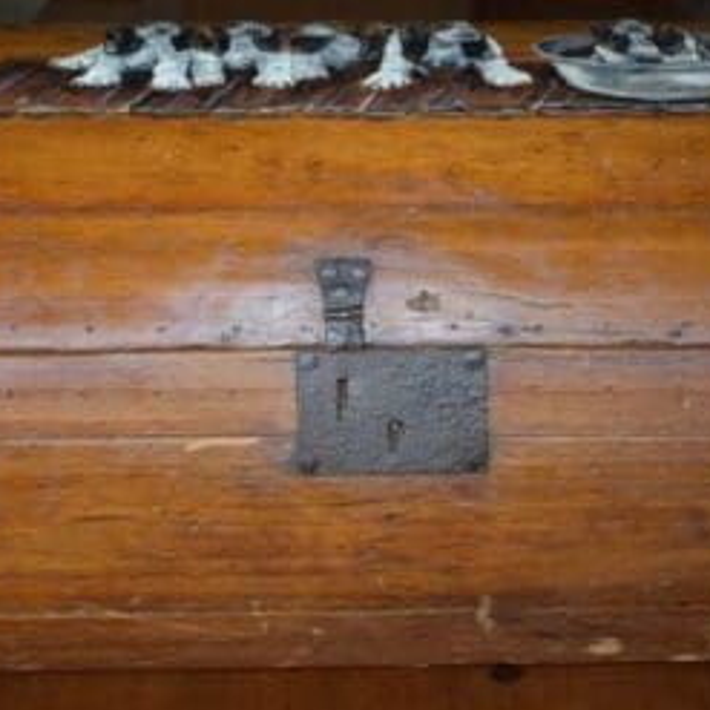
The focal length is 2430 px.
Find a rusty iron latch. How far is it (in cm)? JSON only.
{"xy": [386, 395], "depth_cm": 160.0}
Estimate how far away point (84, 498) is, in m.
1.61
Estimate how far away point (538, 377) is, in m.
1.61
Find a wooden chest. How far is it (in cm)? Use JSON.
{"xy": [484, 392], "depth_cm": 160.5}
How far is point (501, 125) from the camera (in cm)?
169.1
